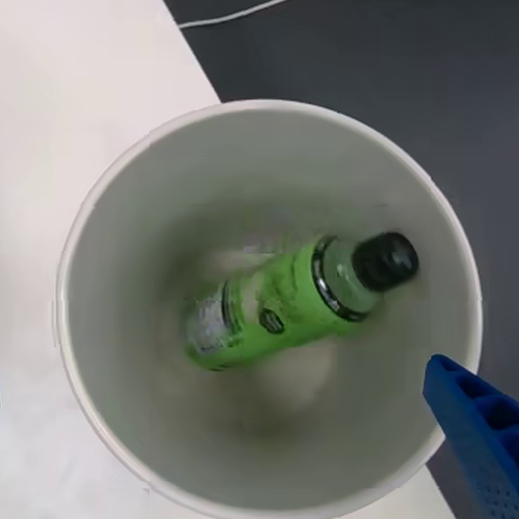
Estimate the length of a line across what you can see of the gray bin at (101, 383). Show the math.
Physical span ~ 20.7 cm
Edges: (174, 498), (361, 124)
Apparent span = sqrt((361 - 174)**2 + (498 - 124)**2) = 418 px
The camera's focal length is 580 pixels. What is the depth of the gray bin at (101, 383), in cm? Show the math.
Depth = focal length * physical span / apparent span = 580 * 20.7 / 418 = 28.7 cm
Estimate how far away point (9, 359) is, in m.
0.499
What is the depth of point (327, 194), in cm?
38.5
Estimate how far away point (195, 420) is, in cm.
42.0
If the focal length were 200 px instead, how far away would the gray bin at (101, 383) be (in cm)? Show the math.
Depth = focal length * physical span / apparent span = 200 * 20.7 / 418 = 9.9 cm
